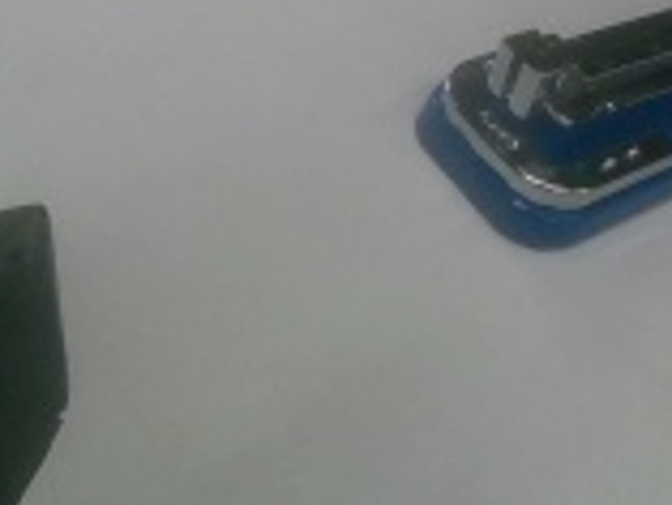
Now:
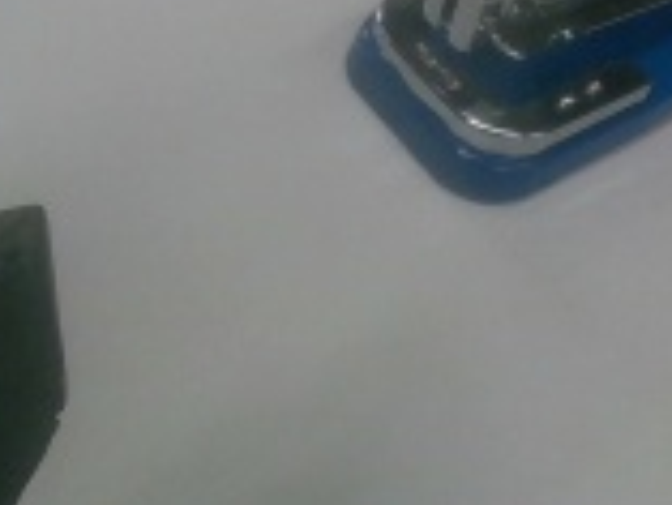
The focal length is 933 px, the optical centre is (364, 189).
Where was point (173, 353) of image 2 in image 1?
[270, 363]
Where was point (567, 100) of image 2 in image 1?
[609, 162]
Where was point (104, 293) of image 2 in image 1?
[212, 311]
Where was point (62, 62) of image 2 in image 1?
[171, 117]
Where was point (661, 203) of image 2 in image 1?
out of view
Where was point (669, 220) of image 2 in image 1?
out of view
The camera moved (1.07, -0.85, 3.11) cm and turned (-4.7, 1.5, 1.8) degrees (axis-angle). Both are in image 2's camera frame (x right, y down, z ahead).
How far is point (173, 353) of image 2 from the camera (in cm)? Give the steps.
Match in image 1: (270, 363)
Lens distortion: small
Corrected for the turn = (270, 363) rotated by (4.7, -1.5, -1.8) degrees = (251, 288)
Shift in x = 251 − 173 = 78 px
Pixels from centre = 251 − 364 = -113 px
Depth = (focal length × move right − pixels from centre × move ahead) / shift = (933 × 1.07 − (-113) × 3.11) / 78 = (998.31 − (-351.43)) / 78 = 1349.74 / 78 = 17.3 cm
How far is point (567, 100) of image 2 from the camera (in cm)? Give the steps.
Match in image 1: (609, 162)
Lens distortion: small
Corrected for the turn = (609, 162) rotated by (4.7, -1.5, -1.8) degrees = (582, 78)
Shift in y = 78 − 100 = -22 px
Pixels from centre = 78 − 189 = -111 px
Depth = (focal length × move down − pixels from centre × move ahead) / shift = (933 × (-0.85) − (-111) × 3.11) / (-22) = (-793.05 − (-345.21)) / (-22) = -447.84 / (-22) = 20.4 cm
